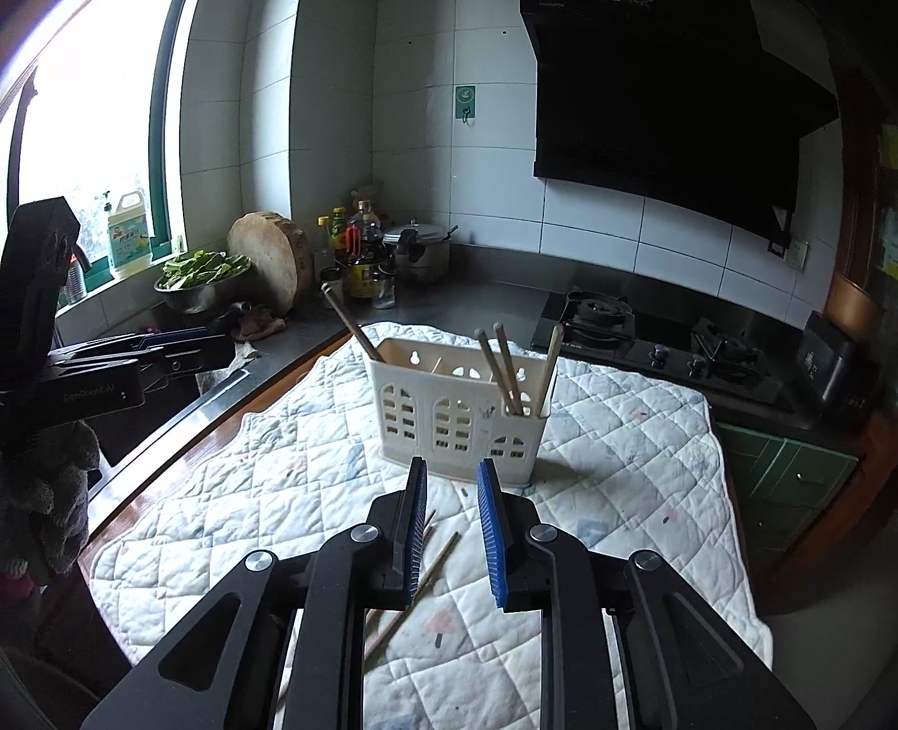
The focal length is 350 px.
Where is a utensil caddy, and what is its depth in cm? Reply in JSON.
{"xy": [441, 409], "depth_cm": 35.0}
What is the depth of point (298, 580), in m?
0.066
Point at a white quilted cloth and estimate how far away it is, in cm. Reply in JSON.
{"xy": [628, 472], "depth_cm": 40.2}
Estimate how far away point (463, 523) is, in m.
0.347
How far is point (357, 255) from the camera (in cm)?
89.0
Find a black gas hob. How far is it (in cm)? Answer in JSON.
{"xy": [712, 371], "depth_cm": 68.5}
